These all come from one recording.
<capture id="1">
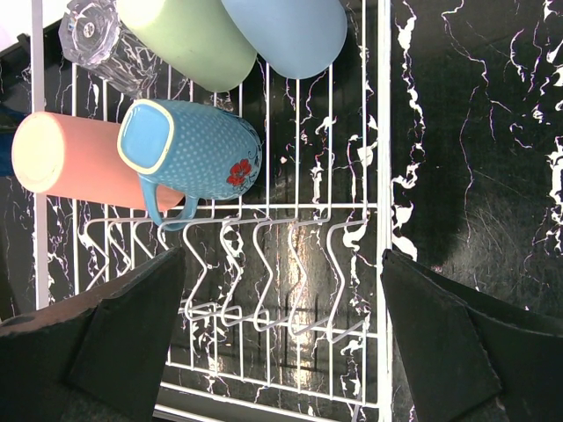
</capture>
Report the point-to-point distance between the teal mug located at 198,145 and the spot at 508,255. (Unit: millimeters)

about 257 mm

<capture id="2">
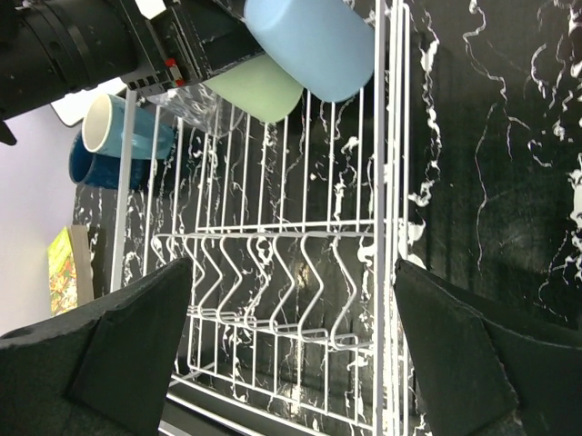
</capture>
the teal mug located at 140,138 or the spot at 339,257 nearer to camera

the spot at 339,257

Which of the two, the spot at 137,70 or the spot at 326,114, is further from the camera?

the spot at 326,114

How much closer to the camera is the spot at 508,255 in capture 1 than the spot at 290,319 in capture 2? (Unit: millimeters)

105 mm

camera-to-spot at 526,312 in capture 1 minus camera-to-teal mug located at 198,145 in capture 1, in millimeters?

about -169 mm

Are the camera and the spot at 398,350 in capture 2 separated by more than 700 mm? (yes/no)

no

